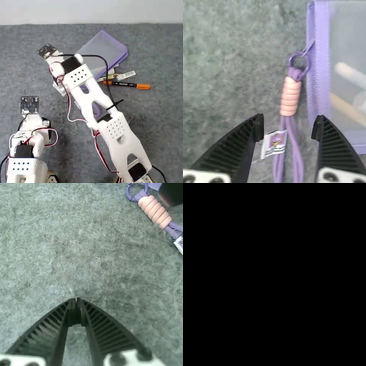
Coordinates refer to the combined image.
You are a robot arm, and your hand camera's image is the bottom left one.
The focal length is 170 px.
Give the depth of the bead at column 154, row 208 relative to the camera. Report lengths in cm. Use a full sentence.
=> The distance from the camera to the bead at column 154, row 208 is 17.9 cm.
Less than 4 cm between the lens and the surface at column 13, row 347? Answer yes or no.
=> no
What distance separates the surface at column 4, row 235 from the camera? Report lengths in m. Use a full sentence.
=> From where the picture was taken, the surface at column 4, row 235 is about 0.171 m away.
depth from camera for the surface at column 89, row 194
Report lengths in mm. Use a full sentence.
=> The distance between the lens and the surface at column 89, row 194 is 191 mm.
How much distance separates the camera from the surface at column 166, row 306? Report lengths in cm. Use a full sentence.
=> Measured from the camera, the surface at column 166, row 306 is 15.9 cm away.
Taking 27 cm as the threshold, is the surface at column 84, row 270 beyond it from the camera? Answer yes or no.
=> no
